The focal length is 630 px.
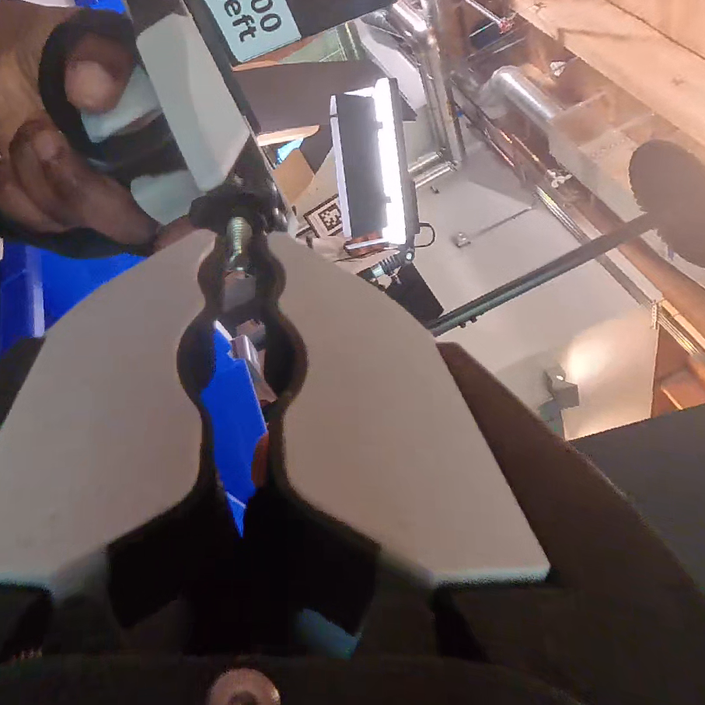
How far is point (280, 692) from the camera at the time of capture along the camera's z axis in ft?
0.18

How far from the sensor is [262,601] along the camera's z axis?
100 millimetres

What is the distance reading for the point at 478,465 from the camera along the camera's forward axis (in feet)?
0.27

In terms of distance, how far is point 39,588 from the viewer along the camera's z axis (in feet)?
0.20

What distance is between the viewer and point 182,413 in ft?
0.27

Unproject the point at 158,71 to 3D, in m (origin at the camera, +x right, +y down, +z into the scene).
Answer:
(-0.049, -0.069, 0.140)

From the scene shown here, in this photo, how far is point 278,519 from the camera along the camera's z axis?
78mm

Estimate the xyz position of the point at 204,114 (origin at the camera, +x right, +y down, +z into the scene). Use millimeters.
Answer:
(-36, -55, 135)

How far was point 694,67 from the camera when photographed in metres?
4.03

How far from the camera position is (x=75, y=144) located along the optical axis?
16.9cm

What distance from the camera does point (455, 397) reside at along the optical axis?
3.59 inches
